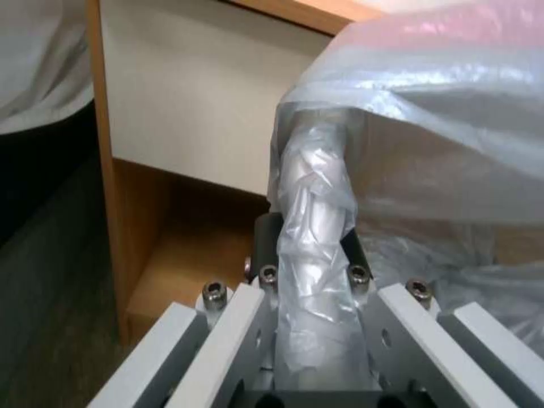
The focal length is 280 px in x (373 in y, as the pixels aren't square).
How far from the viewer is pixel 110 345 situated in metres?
0.46

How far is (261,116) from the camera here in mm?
288

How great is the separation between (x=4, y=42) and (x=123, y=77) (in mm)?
92

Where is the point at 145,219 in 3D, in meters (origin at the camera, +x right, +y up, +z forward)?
(-0.211, -0.020, 0.455)

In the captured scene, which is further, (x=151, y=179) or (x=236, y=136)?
(x=151, y=179)

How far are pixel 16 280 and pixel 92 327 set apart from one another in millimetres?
131

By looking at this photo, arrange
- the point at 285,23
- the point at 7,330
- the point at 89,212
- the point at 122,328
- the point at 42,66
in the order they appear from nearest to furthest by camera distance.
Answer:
the point at 285,23 < the point at 42,66 < the point at 7,330 < the point at 122,328 < the point at 89,212

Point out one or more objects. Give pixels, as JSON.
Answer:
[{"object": "bag", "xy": [314, 215]}]

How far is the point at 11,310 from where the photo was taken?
1.211ft

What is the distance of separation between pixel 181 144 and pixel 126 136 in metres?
0.06

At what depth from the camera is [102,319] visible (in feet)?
1.56

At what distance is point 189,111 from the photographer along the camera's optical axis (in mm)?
289

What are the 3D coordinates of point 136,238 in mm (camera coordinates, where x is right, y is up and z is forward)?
(-214, -42, 432)

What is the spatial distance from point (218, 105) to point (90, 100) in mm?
197

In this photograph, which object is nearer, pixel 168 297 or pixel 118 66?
pixel 118 66

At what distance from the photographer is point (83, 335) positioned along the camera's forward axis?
1.488ft

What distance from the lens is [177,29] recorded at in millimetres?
254

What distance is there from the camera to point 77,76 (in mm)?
343
